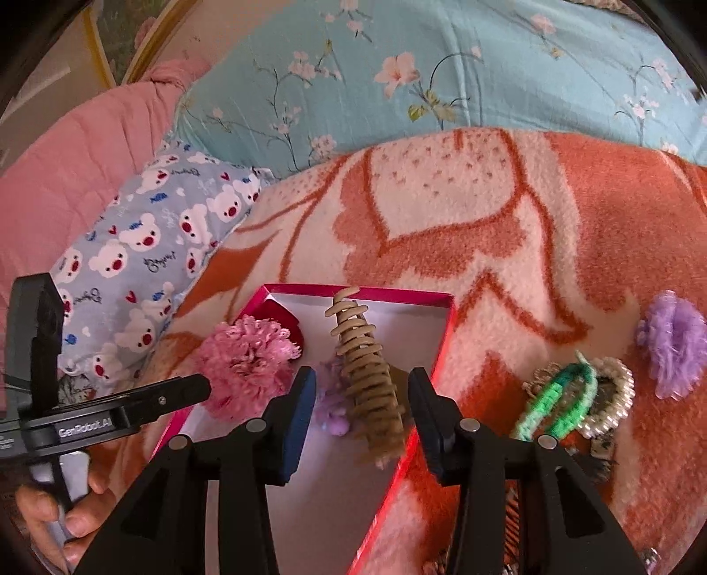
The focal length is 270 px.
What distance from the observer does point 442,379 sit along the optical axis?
0.594 ft

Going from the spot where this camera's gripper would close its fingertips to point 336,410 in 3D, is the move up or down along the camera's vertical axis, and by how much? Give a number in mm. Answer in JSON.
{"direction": "down", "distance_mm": 33}

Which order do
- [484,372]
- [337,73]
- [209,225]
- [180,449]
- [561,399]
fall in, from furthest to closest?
[209,225] → [337,73] → [484,372] → [561,399] → [180,449]

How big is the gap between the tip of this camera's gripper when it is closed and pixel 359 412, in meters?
0.021

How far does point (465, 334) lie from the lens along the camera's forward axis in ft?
0.653

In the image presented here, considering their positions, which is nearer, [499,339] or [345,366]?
[345,366]

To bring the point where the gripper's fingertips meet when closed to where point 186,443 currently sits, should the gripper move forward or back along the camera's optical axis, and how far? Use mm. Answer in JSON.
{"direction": "back", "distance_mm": 65}

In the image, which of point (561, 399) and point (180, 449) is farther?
point (561, 399)

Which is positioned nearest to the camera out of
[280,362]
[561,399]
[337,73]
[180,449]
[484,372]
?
[180,449]

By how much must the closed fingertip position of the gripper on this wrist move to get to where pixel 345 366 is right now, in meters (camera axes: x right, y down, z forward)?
(-0.009, 0.001, 0.032)

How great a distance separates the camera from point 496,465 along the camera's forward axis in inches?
2.27

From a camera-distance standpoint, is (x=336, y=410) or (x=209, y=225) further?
(x=209, y=225)

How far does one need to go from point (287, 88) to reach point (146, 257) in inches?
13.73

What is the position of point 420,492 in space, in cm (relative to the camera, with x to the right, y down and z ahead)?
(3.7, 11.4, 13.4)

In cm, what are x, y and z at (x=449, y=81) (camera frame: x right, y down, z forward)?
(11.9, -29.0, 25.4)

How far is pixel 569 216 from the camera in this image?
0.212 meters

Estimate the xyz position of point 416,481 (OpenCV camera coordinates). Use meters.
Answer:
(0.035, 0.109, 0.139)

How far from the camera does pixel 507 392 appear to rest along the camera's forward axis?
0.526ft

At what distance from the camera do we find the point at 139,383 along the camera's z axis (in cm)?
31.0

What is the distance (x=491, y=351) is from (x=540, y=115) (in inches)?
12.61

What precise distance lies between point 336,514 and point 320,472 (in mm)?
33

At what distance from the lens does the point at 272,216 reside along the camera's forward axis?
0.424 m

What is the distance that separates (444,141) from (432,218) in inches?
4.45

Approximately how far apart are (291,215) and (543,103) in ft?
1.330

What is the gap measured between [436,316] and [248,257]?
1.011 feet

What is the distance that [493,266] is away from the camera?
0.733 feet

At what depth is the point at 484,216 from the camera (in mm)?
256
